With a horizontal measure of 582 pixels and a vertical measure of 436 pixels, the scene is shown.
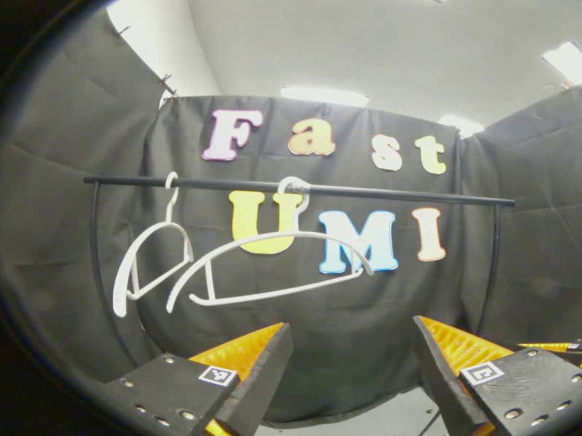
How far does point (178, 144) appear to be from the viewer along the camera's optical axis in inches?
41.58

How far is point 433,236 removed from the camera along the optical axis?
100.6 centimetres

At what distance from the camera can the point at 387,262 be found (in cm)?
99.8

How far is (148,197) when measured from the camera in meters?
1.011

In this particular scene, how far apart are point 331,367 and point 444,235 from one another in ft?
3.229

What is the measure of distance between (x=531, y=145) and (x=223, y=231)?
1.696m

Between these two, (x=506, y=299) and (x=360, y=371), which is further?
(x=360, y=371)

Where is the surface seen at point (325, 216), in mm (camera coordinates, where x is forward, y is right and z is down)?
(1042, 155, -9)

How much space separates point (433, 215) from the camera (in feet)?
3.320

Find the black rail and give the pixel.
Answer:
(321,189)

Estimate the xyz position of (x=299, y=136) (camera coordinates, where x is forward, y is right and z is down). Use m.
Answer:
(1.071, 0.026, -0.445)

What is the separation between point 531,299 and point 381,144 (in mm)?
1263

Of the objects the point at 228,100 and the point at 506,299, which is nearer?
the point at 506,299

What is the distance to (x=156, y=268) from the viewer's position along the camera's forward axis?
38.15 inches

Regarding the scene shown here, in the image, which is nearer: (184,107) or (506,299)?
(506,299)

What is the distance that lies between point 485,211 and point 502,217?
3.90 inches

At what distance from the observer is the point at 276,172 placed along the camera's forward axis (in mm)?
1062

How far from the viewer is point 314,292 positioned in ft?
3.164
